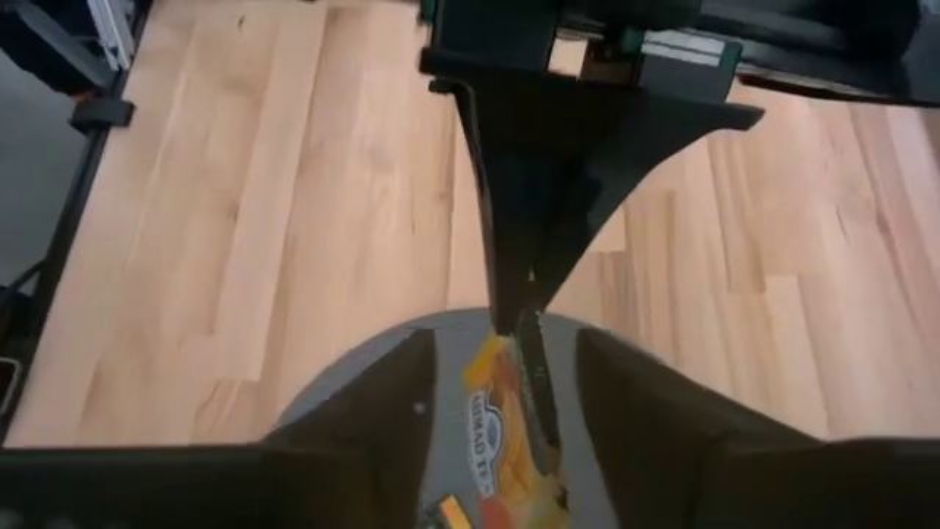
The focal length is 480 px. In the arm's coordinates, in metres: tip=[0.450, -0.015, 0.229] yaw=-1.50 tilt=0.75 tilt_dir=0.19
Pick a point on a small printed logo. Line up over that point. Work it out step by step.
Small printed logo: pixel (485, 418)
Going straight down, the gripper lands at: (513, 366)
Offset right in the image ~ -0.010 m
Offset up in the image ~ -0.011 m
Image right, in the arm's axes = (cos(yaw), sin(yaw)) = (cos(-1.50), sin(-1.50)) = (0.071, -0.997)
Image up, in the arm's axes = (-sin(yaw), cos(yaw)) = (0.997, 0.071)
Move = offset right * image right + offset up * image up = -0.010 * (0.071, -0.997) + (-0.011) * (0.997, 0.071) = (-0.012, 0.009) m
New position = tip + move = (0.450, -0.015) + (-0.012, 0.009) = (0.438, -0.006) m
Distance to move = sqrt((-0.012)**2 + 0.009**2) = 0.015 m
Lined up to begin with (within 0.02 m)? 0.015 < 0.02, so yes
